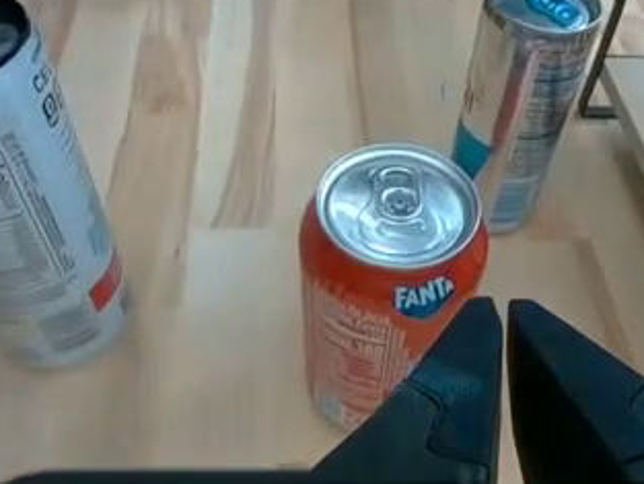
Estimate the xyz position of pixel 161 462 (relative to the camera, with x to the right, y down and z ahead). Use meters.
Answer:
(-0.063, 0.089, 0.292)

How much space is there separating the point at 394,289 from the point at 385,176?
0.137 feet

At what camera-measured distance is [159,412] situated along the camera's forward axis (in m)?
0.306

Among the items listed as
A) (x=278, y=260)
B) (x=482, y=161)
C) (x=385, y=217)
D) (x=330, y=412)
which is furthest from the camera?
(x=278, y=260)

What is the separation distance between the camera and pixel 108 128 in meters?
0.416

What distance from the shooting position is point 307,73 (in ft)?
1.479

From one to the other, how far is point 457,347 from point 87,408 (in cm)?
25.8

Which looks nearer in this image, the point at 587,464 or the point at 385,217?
the point at 587,464

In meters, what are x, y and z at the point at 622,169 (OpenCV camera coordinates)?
(0.191, -0.046, 0.397)

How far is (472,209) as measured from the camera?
0.717ft

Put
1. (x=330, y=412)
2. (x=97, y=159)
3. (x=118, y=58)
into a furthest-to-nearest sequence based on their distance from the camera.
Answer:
(x=118, y=58) → (x=97, y=159) → (x=330, y=412)

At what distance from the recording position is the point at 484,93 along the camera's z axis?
0.988 feet

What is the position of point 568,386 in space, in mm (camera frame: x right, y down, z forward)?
(27, 16, 70)

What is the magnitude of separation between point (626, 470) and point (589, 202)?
35.5 centimetres

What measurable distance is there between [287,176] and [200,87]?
0.095 metres

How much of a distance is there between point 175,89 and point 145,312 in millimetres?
163

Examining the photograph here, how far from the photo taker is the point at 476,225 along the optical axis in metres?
0.214

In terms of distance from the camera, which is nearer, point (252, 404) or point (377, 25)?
point (252, 404)

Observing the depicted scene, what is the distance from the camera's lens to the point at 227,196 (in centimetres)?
38.3

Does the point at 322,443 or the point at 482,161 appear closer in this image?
the point at 322,443

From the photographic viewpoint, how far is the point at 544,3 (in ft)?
0.900

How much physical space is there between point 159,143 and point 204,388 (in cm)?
16.0

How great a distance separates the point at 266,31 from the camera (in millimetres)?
477
